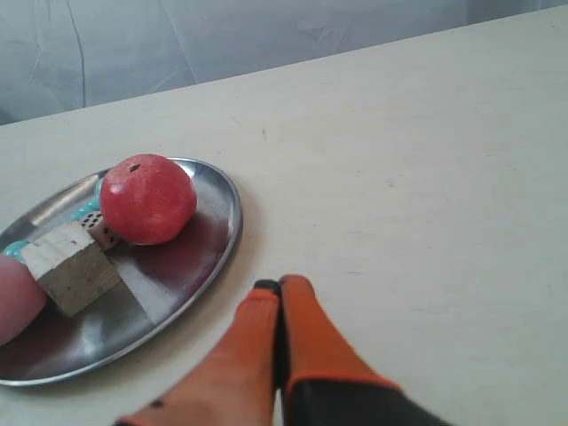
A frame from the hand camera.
forward reach from the jaw tips to the steel plate at [232, 223] (cm): 27
the steel plate at [232, 223] left-right offset relative to the gripper (cm; positive means right): -4
